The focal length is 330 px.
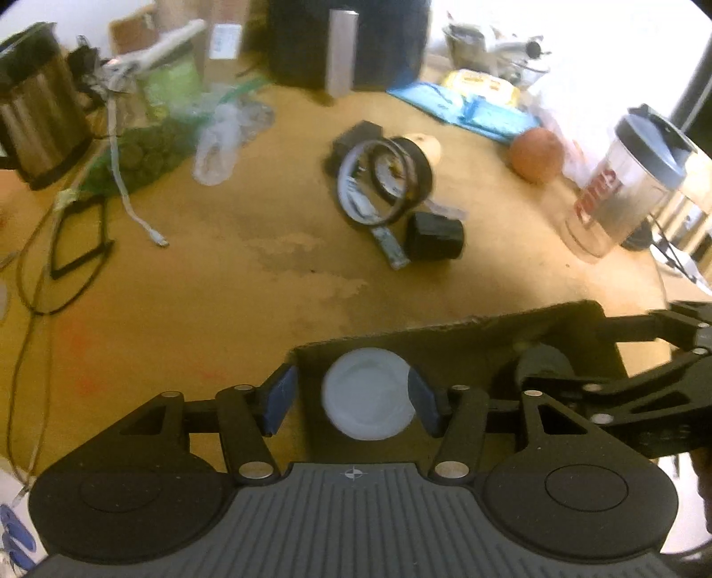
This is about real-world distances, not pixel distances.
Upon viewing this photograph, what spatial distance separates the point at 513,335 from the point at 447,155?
0.27 meters

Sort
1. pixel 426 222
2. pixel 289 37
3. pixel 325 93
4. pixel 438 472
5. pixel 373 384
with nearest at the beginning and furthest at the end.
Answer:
pixel 438 472
pixel 373 384
pixel 426 222
pixel 289 37
pixel 325 93

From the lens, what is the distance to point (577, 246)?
32.0 centimetres

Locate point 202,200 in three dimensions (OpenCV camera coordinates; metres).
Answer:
(-0.166, -0.107, 0.329)

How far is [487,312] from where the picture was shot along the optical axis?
0.29 m

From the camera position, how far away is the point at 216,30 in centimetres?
33.7

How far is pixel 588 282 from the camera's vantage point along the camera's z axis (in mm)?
321

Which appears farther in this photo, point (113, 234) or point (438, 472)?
point (113, 234)

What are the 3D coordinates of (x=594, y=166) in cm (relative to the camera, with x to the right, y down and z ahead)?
(34.2, -18.6, 35.4)

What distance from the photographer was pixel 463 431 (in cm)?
7.5

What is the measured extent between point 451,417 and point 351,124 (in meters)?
0.42

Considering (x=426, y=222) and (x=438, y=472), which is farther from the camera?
(x=426, y=222)

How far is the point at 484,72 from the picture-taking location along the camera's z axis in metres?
0.46

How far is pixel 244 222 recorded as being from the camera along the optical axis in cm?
31.8

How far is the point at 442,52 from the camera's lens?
578 mm

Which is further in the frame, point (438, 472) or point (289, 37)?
point (289, 37)

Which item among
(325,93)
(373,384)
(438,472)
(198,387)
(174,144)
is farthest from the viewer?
(325,93)

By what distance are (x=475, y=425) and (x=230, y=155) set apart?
384mm

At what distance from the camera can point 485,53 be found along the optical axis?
0.42m

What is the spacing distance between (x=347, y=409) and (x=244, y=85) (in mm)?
458

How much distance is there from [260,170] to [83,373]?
29.1 cm

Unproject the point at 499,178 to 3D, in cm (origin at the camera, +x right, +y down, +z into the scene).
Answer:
(18.9, -15.4, 38.3)

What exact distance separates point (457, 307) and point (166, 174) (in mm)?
367
